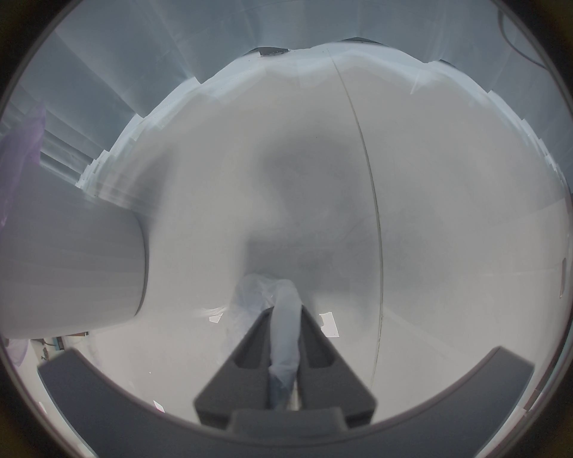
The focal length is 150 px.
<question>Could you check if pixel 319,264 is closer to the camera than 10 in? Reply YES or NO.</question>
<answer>YES.</answer>
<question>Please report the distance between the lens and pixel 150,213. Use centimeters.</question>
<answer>18.2 cm.</answer>
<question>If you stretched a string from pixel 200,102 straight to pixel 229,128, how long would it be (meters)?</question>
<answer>0.141 m.</answer>
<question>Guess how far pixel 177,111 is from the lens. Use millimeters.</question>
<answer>234 mm.</answer>
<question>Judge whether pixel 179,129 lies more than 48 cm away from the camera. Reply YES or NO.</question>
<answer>NO.</answer>
